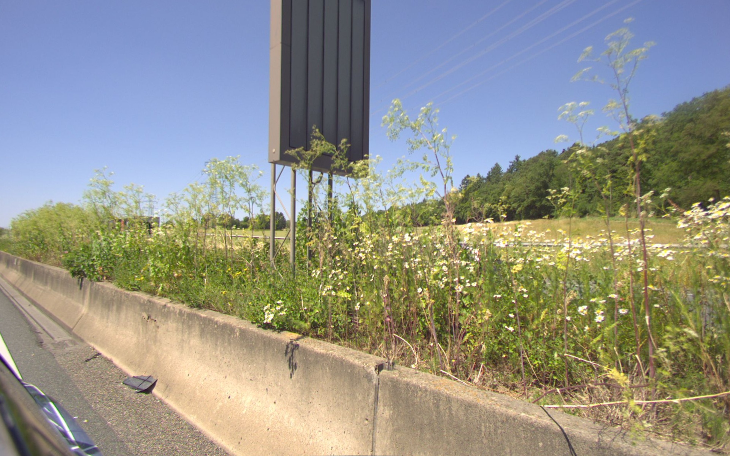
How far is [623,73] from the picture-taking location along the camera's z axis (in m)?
1.46

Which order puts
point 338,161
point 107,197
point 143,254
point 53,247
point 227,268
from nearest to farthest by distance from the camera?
point 338,161
point 227,268
point 143,254
point 107,197
point 53,247

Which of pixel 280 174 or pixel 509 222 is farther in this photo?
pixel 280 174

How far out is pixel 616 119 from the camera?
1713 millimetres

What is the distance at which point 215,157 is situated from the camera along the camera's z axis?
15.6 ft

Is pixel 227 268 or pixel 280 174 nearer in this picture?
pixel 280 174

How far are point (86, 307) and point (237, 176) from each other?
3.23 metres

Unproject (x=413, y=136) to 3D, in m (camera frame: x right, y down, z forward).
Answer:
(0.44, -0.72, 3.10)

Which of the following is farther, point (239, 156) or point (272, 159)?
point (239, 156)

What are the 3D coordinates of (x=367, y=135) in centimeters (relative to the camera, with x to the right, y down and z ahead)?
(9, -100, 425)

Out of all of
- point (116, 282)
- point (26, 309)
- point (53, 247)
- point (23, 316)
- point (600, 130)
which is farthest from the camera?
point (53, 247)

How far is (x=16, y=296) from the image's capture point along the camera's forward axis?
32.4 ft

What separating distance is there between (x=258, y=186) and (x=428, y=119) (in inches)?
110

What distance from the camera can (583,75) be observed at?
5.07 ft

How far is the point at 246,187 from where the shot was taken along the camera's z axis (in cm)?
458

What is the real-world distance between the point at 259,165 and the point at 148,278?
183 cm

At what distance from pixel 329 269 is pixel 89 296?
4.09m

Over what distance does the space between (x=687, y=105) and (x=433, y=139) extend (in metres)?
1.75

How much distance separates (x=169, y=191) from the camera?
14.5ft

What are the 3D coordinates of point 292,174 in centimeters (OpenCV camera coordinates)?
(-65, -50, 374)

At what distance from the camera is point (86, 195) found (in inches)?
244

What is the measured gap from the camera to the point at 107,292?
4.96 meters

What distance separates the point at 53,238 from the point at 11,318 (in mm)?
2656
